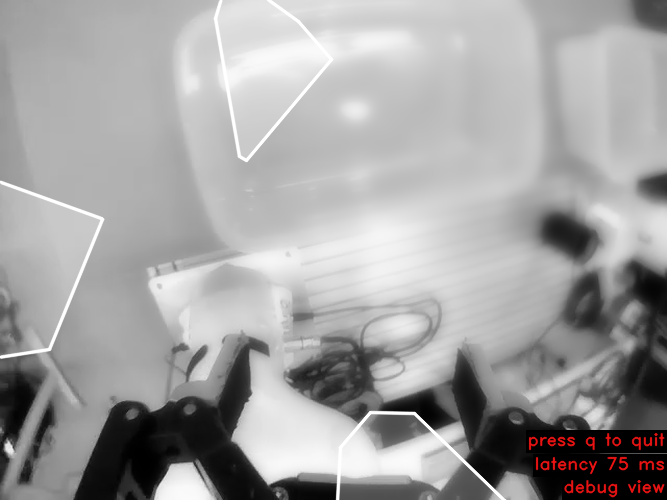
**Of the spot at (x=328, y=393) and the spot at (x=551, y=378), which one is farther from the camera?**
The spot at (x=551, y=378)

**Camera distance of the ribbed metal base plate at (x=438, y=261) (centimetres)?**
66.9 centimeters

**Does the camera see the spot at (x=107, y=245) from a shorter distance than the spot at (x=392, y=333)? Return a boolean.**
True

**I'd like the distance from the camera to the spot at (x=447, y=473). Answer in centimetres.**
77.9 centimeters

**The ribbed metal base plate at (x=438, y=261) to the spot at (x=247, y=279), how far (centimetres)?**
34.0 centimeters

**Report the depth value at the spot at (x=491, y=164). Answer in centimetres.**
39.9 centimeters

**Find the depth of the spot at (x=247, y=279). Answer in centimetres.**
55.2 centimeters

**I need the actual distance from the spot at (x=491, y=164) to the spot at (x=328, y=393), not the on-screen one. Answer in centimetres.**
50.7 centimeters

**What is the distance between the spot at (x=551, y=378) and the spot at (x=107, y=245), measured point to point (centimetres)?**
98.0 centimeters

